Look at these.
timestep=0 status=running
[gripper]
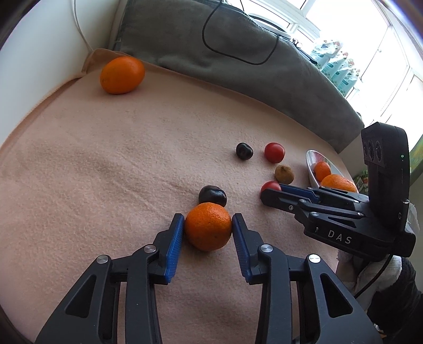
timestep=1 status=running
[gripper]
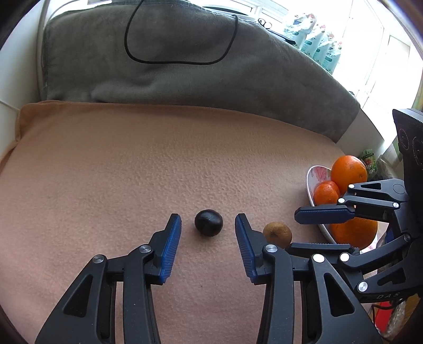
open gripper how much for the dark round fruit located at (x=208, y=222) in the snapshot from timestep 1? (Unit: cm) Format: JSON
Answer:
{"estimate_cm": 2.4}
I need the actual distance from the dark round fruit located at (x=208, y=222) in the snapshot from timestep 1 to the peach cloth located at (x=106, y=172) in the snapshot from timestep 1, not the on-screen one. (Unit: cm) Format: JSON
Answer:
{"estimate_cm": 11.8}
